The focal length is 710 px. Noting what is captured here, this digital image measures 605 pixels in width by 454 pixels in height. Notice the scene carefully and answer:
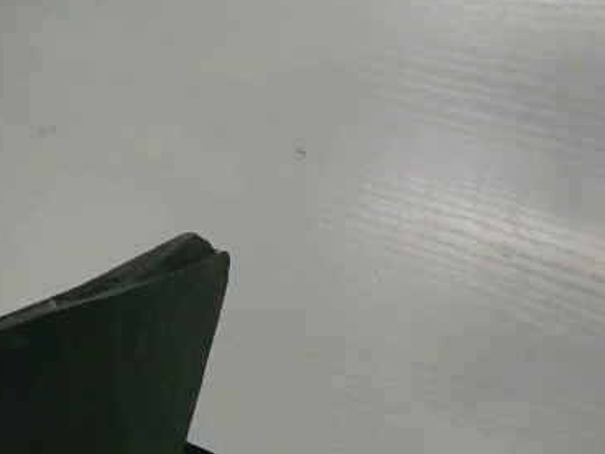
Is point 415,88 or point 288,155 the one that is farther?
point 288,155

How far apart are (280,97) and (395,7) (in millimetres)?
61

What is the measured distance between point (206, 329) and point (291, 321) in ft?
0.518

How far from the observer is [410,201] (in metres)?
0.264

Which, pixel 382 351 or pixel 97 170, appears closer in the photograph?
pixel 382 351

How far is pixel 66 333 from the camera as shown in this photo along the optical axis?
0.098m

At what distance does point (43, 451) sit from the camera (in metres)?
0.091

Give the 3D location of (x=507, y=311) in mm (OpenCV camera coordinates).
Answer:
(74, 31, 250)

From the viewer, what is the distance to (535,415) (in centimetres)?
25.2

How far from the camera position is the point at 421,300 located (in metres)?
0.268

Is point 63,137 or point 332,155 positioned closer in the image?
point 332,155

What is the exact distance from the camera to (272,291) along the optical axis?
30.7 cm

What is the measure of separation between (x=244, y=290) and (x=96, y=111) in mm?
110

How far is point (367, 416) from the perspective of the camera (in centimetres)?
29.2

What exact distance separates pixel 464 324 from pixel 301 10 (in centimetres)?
13.5

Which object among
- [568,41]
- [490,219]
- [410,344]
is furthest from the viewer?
[410,344]

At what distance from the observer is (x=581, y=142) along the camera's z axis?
8.83 inches

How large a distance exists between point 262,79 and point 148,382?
0.622 feet

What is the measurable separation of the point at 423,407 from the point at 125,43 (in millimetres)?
202

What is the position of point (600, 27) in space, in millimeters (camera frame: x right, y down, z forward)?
(96, -65, 213)

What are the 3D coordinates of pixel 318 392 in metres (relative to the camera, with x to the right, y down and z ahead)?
(0.008, 0.068, 0.303)

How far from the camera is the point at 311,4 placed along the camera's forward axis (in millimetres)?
271

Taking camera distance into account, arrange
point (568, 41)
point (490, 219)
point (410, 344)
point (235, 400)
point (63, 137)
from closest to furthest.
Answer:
point (568, 41) → point (490, 219) → point (410, 344) → point (235, 400) → point (63, 137)
